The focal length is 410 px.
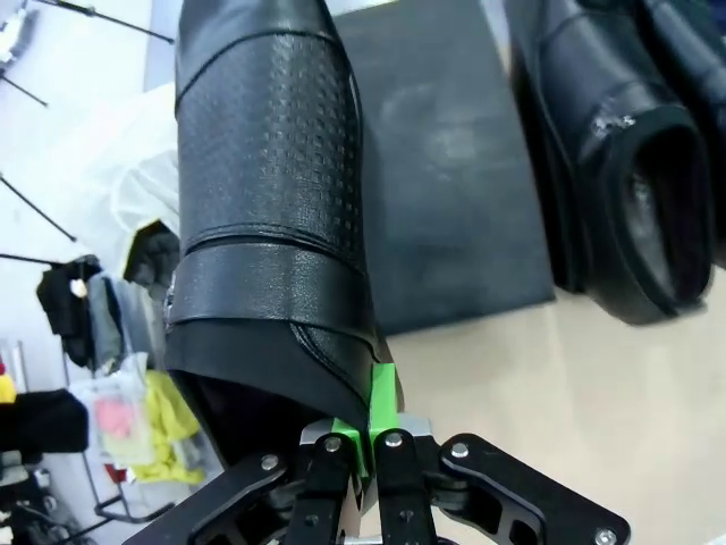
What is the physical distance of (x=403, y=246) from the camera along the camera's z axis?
0.300 metres

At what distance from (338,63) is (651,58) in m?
0.232

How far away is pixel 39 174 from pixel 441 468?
8.178ft

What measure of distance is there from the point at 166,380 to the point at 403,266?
1272mm

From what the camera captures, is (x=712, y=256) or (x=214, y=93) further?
(x=712, y=256)

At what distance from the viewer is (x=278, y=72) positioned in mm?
115

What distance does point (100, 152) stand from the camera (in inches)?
25.54

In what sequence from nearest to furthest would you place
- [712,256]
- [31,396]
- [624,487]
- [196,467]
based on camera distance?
1. [712,256]
2. [624,487]
3. [31,396]
4. [196,467]

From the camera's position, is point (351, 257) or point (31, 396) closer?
point (351, 257)

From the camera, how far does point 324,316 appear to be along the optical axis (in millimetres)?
110

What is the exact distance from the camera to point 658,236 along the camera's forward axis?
0.677 ft

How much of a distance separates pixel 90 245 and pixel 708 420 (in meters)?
1.087

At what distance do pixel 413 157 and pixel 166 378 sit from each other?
131.6 centimetres

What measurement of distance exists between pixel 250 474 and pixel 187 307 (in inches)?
1.88

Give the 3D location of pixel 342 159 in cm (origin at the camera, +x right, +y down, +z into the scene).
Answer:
(-0.8, -3.7, 12.4)

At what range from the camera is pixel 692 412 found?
31.0 centimetres

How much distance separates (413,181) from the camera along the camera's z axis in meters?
0.290

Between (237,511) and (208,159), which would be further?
(208,159)

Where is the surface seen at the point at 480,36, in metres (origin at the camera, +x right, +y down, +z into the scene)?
(0.083, -0.180, 0.261)

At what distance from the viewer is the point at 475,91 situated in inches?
10.65

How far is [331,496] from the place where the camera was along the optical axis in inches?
3.46

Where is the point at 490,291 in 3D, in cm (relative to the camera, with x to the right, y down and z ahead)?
(9.1, 0.8, 29.5)

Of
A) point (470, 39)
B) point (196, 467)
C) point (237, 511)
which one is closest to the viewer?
point (237, 511)
